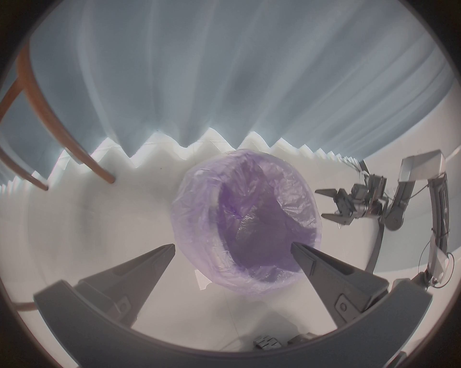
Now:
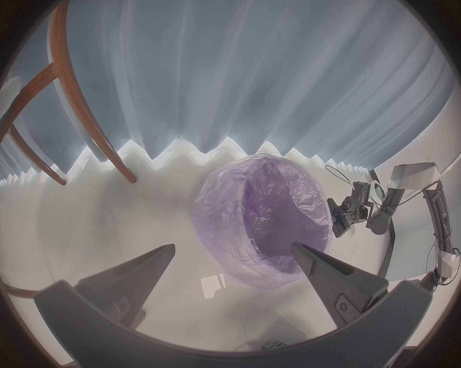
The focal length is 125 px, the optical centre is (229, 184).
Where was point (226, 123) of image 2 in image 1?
[206, 114]
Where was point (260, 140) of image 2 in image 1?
[244, 130]
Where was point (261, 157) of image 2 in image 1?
[241, 154]
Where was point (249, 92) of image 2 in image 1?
[231, 79]
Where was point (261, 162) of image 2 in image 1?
[240, 159]
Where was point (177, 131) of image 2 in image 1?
[154, 125]
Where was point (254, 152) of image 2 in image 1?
[238, 144]
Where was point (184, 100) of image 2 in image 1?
[158, 92]
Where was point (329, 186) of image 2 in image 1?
[317, 178]
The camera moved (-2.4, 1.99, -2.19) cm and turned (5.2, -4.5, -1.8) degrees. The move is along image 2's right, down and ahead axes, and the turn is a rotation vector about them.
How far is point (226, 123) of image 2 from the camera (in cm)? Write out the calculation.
Same point in image 1: (206, 114)
Lens distortion: too large to triangulate
Depth: about 39.1 cm
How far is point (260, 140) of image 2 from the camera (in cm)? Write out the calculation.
Same point in image 1: (244, 130)
Lens distortion: small
Without the rotation = (244, 130) rotated by (-5.2, 4.5, 1.8) degrees = (255, 143)
Shift in x = 255 - 260 = -5 px, too small to triangulate
Depth: about 43.7 cm
